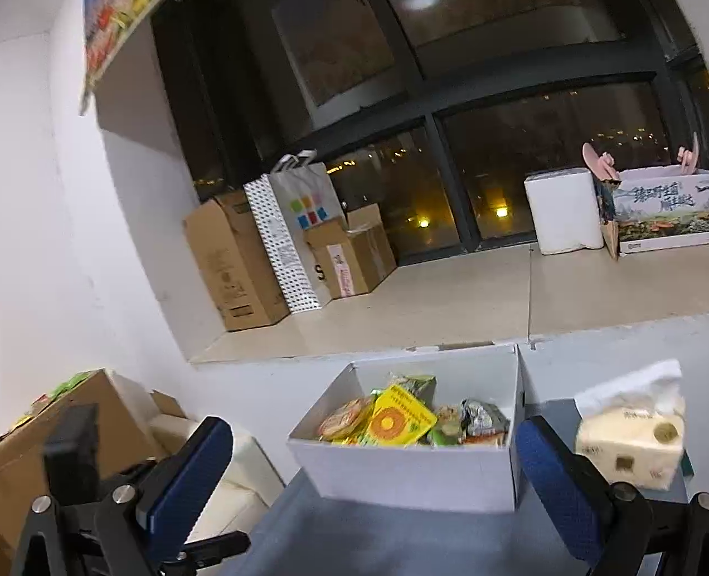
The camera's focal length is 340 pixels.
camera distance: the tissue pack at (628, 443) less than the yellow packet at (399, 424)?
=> Yes.
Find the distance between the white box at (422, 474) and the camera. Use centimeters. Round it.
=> Approximately 33cm.
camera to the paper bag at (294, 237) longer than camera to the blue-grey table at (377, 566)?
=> Yes.
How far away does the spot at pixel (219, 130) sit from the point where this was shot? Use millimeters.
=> Approximately 1135mm.
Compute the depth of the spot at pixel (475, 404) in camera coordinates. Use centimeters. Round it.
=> Approximately 44cm.
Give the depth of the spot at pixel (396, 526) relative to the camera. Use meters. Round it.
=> Approximately 0.35m.
